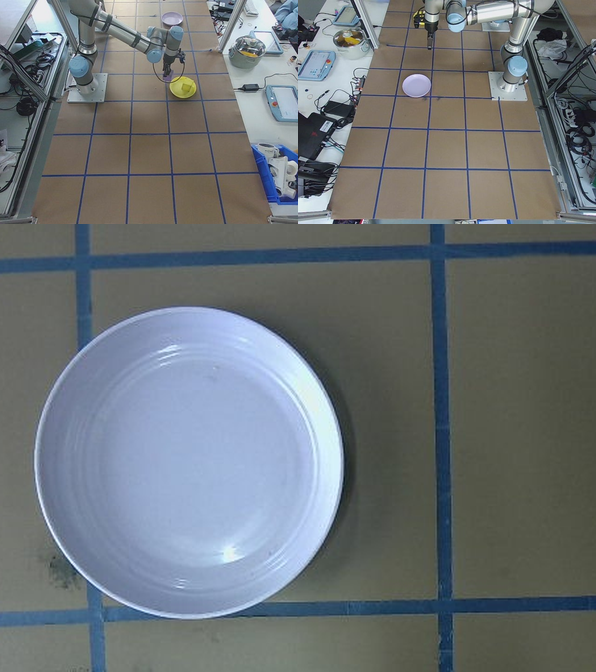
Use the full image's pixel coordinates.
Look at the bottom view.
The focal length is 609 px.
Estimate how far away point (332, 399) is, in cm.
41.0
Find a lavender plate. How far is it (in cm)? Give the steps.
Position in the image: (190, 464)
Edge pixels: (189, 307), (189, 618)
Apparent span = 618 - 307 = 311 px
Actual span: about 19.8 cm
Depth = focal length * actual span / apparent span = 609 * 19.8 / 311 = 38.8 cm
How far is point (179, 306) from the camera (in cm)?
41.0
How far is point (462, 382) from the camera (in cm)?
40.9
